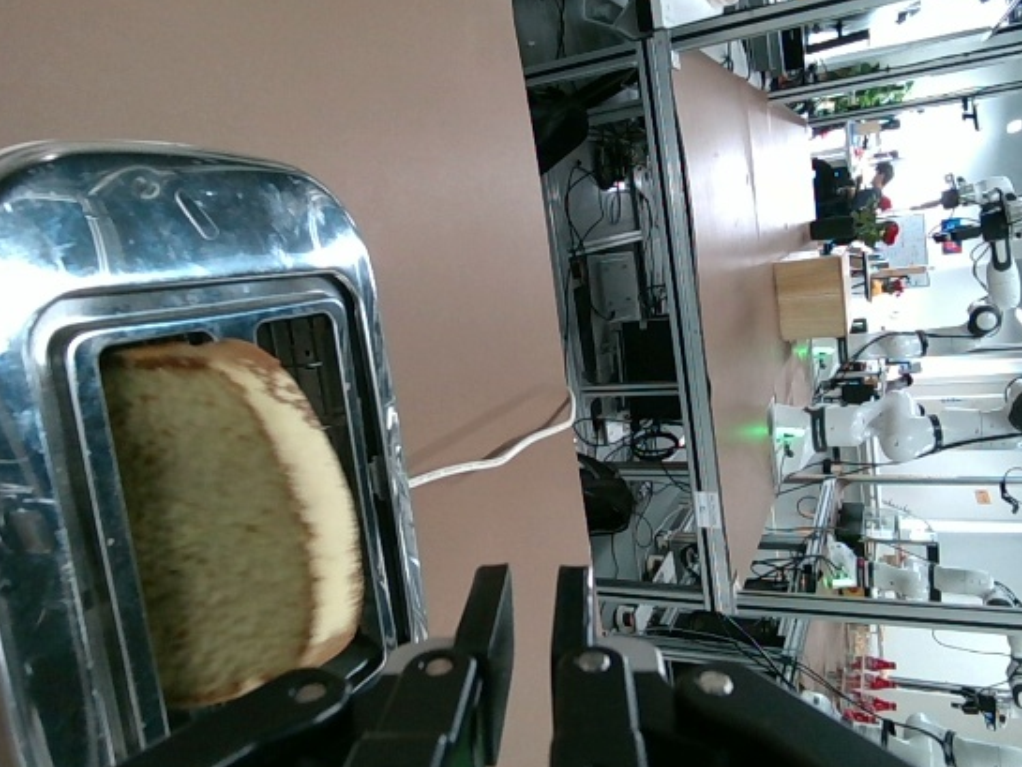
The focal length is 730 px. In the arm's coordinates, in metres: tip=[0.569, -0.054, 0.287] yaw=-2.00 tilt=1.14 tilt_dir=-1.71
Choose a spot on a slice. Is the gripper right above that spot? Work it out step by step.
Slice: pixel (225, 516)
Where the gripper would land: (266, 579)
Error right in the picture ~ -0.006 m
Error up in the picture ~ 0.017 m
Picture right, in the arm's axes = (cos(yaw), sin(yaw)) = (cos(-2.00), sin(-2.00)) = (-0.416, -0.909)
Picture up, in the arm's axes = (-sin(yaw), cos(yaw)) = (0.909, -0.416)
Move = error right * picture right + error up * picture up = -0.006 * (-0.416, -0.909) + 0.017 * (0.909, -0.416) = (0.018, -0.002) m
Target = tip + move = (0.569, -0.054) + (0.018, -0.002) = (0.587, -0.056) m
Distance to move = sqrt(0.018**2 + (-0.002)**2) = 0.018 m
Lined up (within 0.02 m)? 0.018 < 0.02, so yes
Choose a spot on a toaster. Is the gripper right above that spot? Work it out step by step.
Toaster: pixel (186, 246)
Where the gripper would land: (266, 579)
Error right in the picture ~ -0.011 m
Error up in the picture ~ 0.095 m
Picture right, in the arm's axes = (cos(yaw), sin(yaw)) = (cos(-2.00), sin(-2.00)) = (-0.416, -0.909)
Picture up, in the arm's axes = (-sin(yaw), cos(yaw)) = (0.909, -0.416)
Move = error right * picture right + error up * picture up = -0.011 * (-0.416, -0.909) + 0.095 * (0.909, -0.416) = (0.091, -0.030) m
Target = tip + move = (0.569, -0.054) + (0.091, -0.030) = (0.660, -0.084) m
Distance to move = sqrt(0.091**2 + (-0.030)**2) = 0.096 m
Lined up (within 0.02 m)? 0.096 >= 0.02, so no
